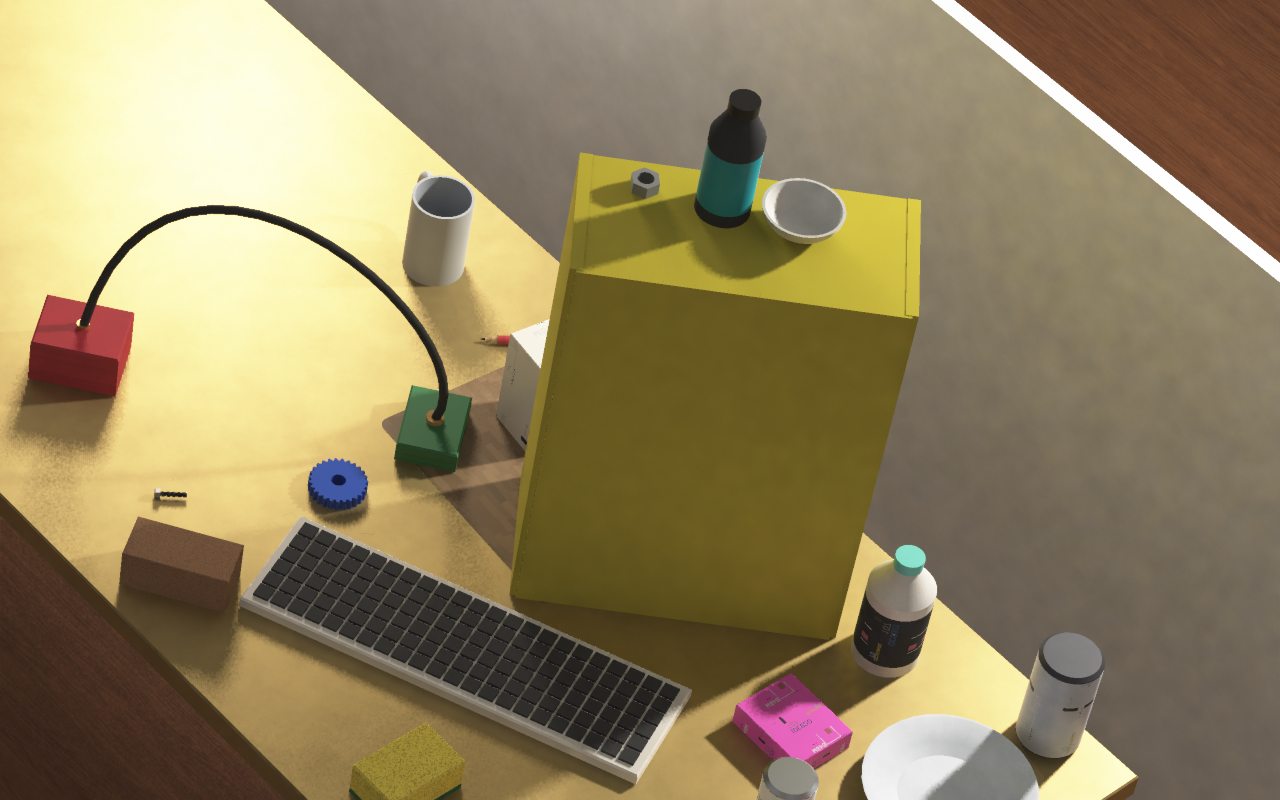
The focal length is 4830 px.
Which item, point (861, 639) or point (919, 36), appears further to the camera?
point (919, 36)

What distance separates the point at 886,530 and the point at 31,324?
3.554ft

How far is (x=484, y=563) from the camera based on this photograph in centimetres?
483.6

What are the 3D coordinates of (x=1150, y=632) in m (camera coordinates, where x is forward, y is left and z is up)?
(5.233, -0.553, -0.252)

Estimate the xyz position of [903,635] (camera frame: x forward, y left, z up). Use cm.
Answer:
(476.2, -26.0, -23.2)

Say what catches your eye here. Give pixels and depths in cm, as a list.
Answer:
- bowl [803,210]: 457.8 cm
- bottle [894,614]: 474.0 cm

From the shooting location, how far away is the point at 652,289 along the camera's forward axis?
4.49 metres

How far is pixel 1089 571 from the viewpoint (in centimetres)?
526.8

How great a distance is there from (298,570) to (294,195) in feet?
1.81

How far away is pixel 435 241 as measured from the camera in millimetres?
5050

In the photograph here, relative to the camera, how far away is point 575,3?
5543 millimetres

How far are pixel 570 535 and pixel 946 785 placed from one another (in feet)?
1.45

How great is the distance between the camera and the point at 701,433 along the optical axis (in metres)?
4.63

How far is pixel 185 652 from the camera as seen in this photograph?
4700 mm

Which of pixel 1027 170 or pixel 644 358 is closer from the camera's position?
pixel 644 358

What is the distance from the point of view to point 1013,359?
17.097ft

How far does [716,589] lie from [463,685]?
0.909 ft
